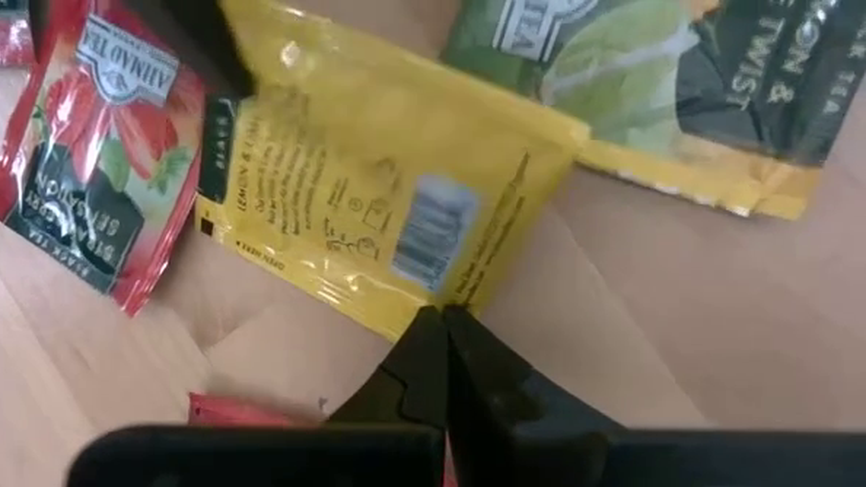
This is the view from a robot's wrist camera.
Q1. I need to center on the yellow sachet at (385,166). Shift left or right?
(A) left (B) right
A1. (A)

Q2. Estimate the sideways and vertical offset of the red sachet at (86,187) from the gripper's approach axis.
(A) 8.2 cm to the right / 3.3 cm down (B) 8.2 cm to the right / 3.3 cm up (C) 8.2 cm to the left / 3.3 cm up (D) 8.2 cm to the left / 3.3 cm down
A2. (C)

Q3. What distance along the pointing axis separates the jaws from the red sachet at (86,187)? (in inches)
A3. 0.4 in.

